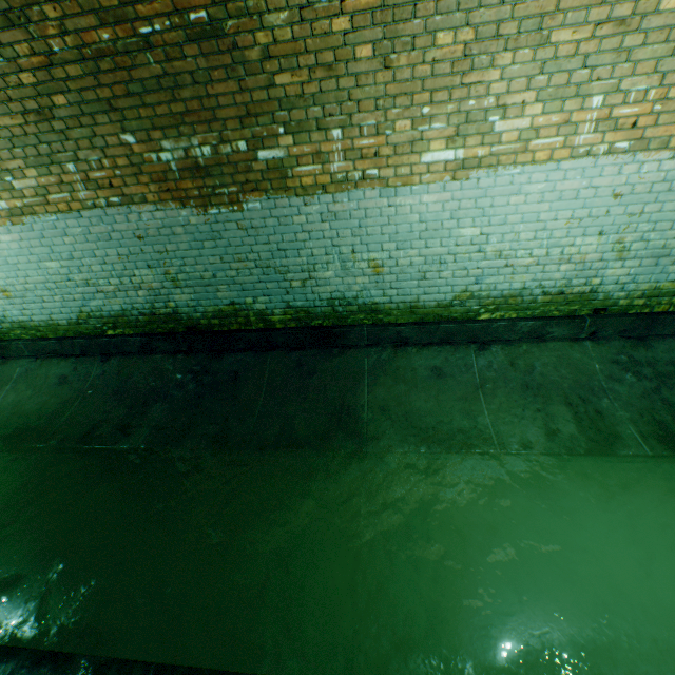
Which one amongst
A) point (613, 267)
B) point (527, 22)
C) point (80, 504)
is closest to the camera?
point (527, 22)

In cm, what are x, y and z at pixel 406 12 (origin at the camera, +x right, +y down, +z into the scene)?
(52, -243, 253)

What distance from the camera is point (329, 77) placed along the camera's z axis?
286cm

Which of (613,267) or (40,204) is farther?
(40,204)

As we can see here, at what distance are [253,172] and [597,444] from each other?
4.19 meters

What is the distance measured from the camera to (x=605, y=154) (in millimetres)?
3025

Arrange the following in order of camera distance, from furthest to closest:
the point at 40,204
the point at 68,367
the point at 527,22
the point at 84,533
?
the point at 68,367 → the point at 40,204 → the point at 84,533 → the point at 527,22

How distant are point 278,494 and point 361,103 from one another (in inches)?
142

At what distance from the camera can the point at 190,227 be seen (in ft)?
12.5

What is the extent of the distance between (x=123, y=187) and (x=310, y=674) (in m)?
4.53

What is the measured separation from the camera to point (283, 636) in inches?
89.0

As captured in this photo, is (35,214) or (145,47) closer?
(145,47)

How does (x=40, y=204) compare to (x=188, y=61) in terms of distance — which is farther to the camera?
(x=40, y=204)

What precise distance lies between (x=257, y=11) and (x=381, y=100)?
3.72 feet

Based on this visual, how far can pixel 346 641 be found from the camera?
7.23 ft

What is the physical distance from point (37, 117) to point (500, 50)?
422 cm

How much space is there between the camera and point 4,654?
2240mm

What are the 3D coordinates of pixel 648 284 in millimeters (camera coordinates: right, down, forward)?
(3334, -572, 3623)

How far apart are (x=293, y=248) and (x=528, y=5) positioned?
107 inches

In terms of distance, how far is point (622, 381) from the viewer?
356 cm

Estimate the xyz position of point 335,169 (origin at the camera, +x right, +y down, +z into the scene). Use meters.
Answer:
(-0.02, -1.65, 3.31)

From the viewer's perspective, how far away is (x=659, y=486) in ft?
9.30

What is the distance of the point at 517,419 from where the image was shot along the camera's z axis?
3420 mm
